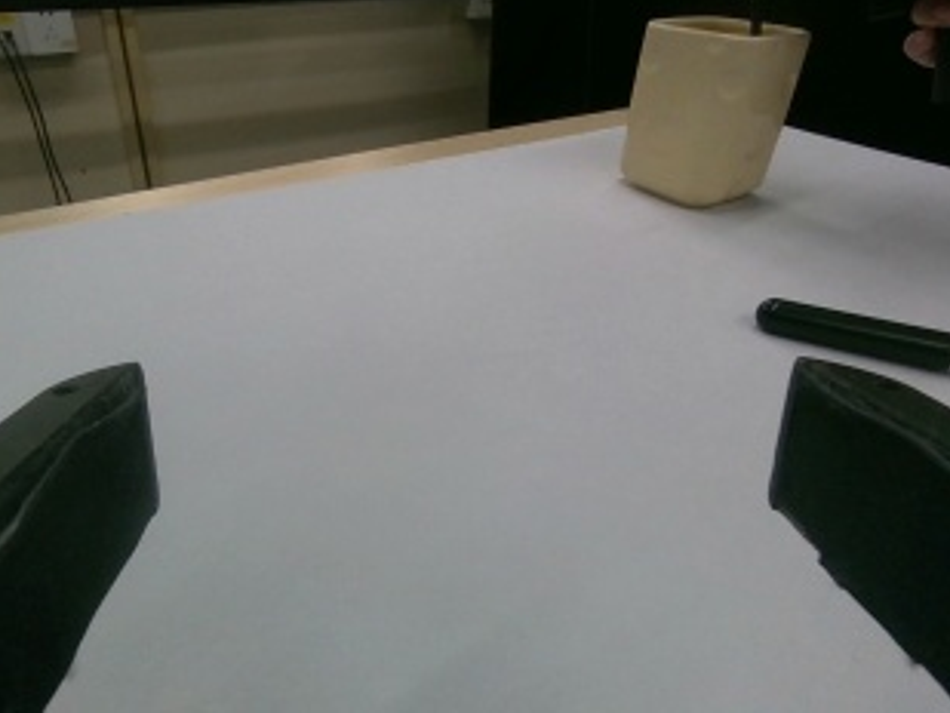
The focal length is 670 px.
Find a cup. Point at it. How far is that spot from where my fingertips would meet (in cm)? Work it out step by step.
Where the fingertips would meet: pixel (454, 389), depth ≈ 11.4 cm
Cup: pixel (714, 72), depth ≈ 40.2 cm
Forward = object depth - fingertip depth = 40.2 - 11.4 = 28.8 cm
Right of the fingertips ≈ 18.3 cm
Down from the fingertips ≈ -17.3 cm
Distance = √(forward² + right² + down²) = √(28.8² + 18.3² + (-17.3)²) = 38.3 cm
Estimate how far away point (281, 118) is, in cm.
160.8
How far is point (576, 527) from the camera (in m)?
0.216
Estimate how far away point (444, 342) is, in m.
0.305
